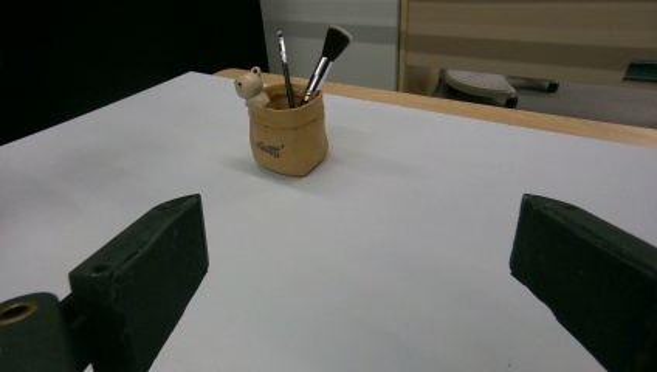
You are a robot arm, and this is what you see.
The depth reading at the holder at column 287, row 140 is 32.8 cm.
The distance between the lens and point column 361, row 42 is 154.6 cm.
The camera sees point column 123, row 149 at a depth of 43.8 cm.
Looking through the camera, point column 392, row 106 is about 47.9 cm away.
